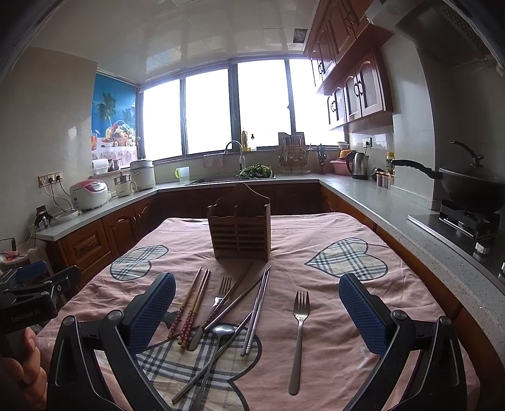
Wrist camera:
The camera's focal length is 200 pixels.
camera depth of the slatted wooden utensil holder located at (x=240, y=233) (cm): 46.3
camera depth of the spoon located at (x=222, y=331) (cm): 25.8
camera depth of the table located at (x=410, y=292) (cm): 27.1
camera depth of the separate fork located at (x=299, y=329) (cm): 25.4
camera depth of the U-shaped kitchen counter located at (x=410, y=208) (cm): 60.6
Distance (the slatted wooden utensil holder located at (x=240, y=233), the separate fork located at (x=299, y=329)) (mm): 267
